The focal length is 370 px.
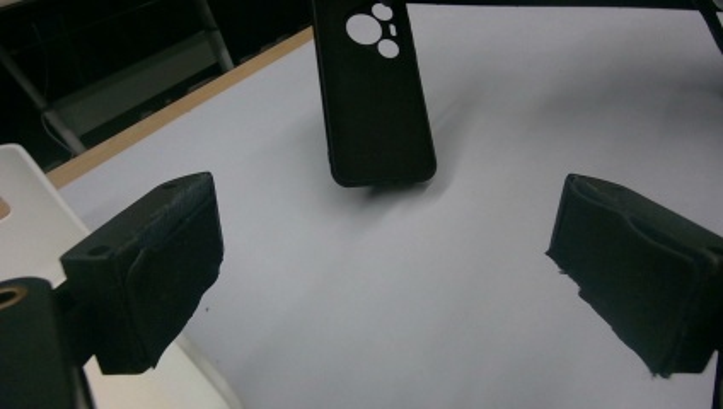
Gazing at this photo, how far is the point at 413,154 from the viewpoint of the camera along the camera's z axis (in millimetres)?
273

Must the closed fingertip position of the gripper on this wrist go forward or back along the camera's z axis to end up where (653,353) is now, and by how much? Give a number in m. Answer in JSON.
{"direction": "back", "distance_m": 0.045}

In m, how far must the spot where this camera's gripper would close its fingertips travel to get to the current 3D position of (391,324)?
0.11

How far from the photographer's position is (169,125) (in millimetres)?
431

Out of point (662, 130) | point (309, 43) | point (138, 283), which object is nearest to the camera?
point (138, 283)

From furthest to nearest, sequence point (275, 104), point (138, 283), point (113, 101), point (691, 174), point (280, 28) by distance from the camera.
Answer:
point (280, 28) → point (113, 101) → point (275, 104) → point (691, 174) → point (138, 283)

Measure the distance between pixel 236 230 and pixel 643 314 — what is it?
0.849ft

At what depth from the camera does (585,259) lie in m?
0.08

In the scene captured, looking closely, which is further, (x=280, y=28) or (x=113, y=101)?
(x=280, y=28)

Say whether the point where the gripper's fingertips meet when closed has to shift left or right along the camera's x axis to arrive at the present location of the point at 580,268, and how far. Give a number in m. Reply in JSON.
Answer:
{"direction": "right", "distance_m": 0.040}

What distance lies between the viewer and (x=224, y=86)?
0.54 metres

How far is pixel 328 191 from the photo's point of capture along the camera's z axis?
0.30 m

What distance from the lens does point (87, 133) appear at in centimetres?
149.5

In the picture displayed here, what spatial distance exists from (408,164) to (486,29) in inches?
12.95

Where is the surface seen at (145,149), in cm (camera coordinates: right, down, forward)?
(-23.2, -6.0, 39.9)

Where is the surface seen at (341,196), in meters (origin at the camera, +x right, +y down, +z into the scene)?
(-0.014, -0.006, 0.291)

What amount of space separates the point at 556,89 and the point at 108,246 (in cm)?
39.4

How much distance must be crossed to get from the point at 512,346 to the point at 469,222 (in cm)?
8.8

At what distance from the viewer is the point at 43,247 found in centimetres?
26.7

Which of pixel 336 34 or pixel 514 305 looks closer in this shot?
pixel 514 305

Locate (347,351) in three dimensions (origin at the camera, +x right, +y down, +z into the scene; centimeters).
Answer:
(-0.7, 8.0, 19.8)

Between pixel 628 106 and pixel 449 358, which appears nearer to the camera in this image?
pixel 449 358

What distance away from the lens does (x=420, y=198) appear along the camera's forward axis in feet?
0.90

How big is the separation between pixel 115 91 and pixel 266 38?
1.15 meters

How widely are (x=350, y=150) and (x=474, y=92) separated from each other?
0.18 m

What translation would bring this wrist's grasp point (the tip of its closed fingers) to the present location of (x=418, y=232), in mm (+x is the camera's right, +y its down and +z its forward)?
(29, 13, 139)

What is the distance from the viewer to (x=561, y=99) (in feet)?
1.12
